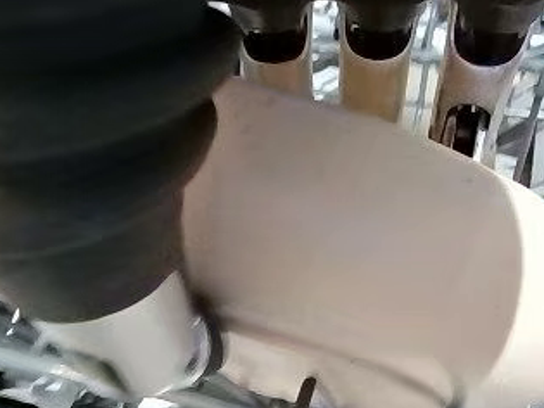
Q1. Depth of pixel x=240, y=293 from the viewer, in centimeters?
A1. 8

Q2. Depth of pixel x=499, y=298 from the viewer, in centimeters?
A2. 8

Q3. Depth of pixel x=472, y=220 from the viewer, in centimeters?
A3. 8

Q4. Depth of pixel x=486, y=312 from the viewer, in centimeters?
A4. 8

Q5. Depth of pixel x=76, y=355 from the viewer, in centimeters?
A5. 7

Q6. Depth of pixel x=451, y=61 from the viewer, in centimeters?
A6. 11

